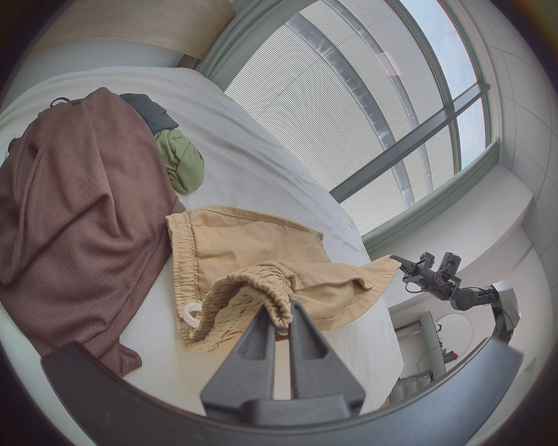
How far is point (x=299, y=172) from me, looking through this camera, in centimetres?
89 cm
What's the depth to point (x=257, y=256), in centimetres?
24 cm
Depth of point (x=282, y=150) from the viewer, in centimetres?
90 cm
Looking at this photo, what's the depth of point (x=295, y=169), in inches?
34 in
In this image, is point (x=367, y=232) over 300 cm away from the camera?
No
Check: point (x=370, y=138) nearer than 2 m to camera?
Yes
